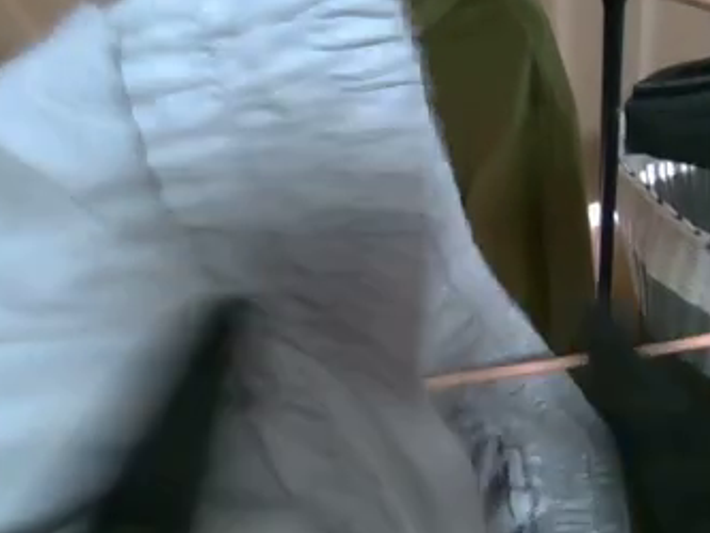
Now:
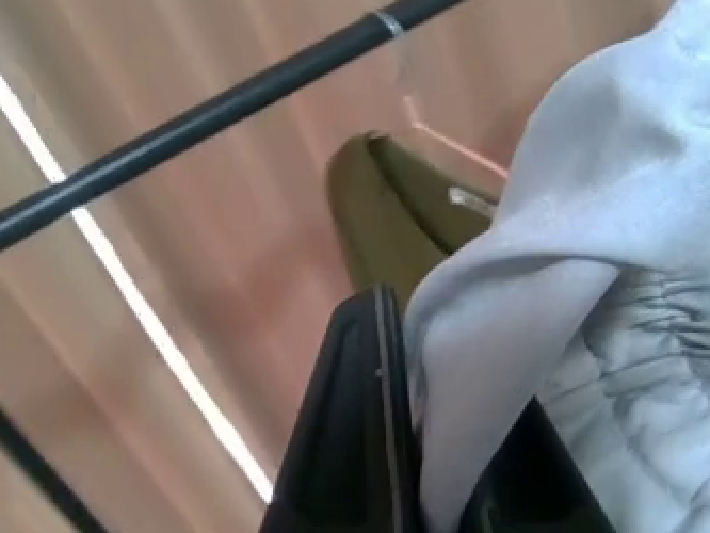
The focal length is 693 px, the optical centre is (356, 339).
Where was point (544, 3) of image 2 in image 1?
out of view
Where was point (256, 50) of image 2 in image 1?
out of view
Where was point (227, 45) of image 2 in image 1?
out of view
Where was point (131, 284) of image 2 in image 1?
out of view
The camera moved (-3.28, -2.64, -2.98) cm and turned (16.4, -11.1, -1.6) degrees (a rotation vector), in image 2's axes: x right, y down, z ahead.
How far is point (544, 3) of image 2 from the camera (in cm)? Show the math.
In image 1: out of view, so can't triangulate
Depth ≈ 74.5 cm
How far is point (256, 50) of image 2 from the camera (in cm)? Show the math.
In image 1: out of view, so can't triangulate
Depth ≈ 66.0 cm
